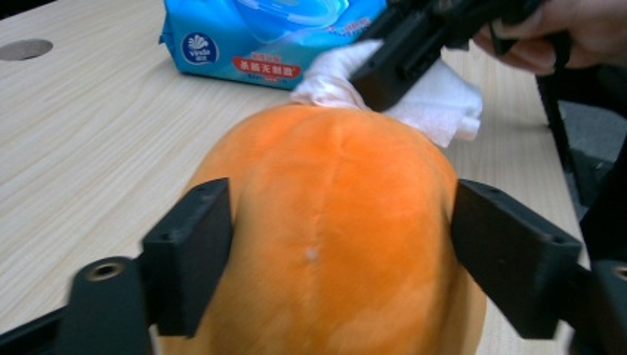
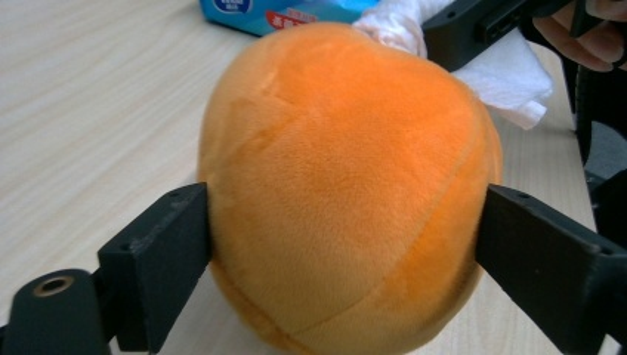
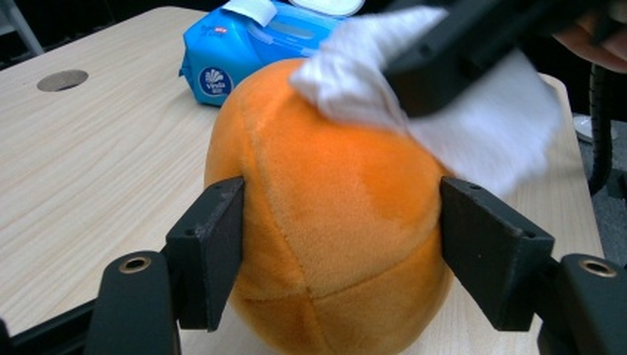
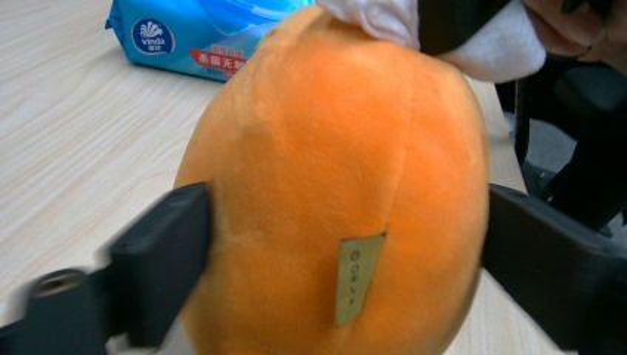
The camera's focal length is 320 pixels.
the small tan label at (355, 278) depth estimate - 7 centimetres
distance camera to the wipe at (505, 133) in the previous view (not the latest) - 10 centimetres
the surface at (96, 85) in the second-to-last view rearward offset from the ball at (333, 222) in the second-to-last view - 27 centimetres
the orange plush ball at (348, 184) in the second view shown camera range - 8 centimetres
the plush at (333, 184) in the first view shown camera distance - 9 centimetres
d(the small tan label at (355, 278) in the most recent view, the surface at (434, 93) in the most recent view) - 5 centimetres
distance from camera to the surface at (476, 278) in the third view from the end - 9 centimetres
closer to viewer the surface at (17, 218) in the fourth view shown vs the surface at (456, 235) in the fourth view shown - the surface at (456, 235) in the fourth view shown
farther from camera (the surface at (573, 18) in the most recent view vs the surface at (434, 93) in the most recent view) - the surface at (573, 18) in the most recent view
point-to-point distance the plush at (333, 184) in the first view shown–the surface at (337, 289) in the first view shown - 3 centimetres
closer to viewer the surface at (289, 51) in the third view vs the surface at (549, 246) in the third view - the surface at (549, 246) in the third view
